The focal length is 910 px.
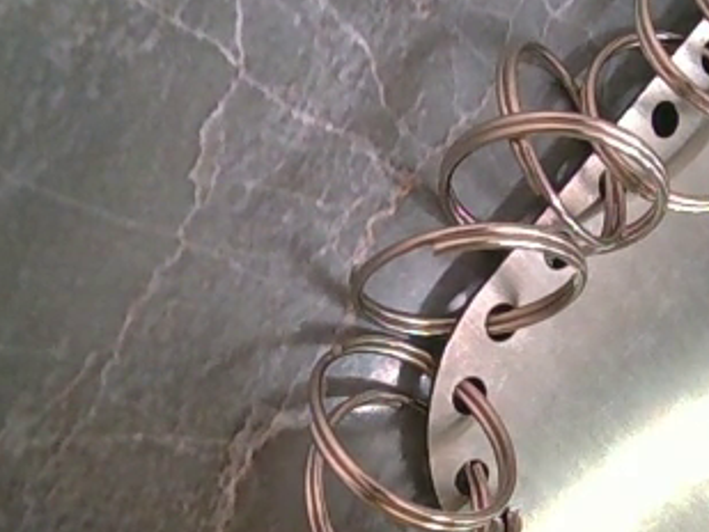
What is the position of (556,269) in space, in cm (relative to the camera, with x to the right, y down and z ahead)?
(2.3, 0.0, 10.0)

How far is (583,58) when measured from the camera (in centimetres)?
10.0

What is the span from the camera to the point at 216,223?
0.286 ft

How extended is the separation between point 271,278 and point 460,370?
2.3 centimetres

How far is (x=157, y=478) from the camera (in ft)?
0.288

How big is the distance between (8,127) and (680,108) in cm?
7.2

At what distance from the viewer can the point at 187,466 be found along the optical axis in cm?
8.9

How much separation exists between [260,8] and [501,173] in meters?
0.030

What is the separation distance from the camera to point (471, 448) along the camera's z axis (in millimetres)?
99

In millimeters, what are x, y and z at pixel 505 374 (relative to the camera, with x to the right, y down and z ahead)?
(17, 12, 99)

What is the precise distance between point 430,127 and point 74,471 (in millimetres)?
48

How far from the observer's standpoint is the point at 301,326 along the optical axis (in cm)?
9.1

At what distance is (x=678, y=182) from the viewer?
0.350ft

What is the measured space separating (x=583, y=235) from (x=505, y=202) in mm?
10

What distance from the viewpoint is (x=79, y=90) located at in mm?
82

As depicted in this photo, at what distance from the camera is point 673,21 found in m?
0.104

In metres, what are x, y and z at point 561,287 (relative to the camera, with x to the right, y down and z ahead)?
(0.023, 0.002, 0.101)

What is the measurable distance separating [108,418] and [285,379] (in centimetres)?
1.7
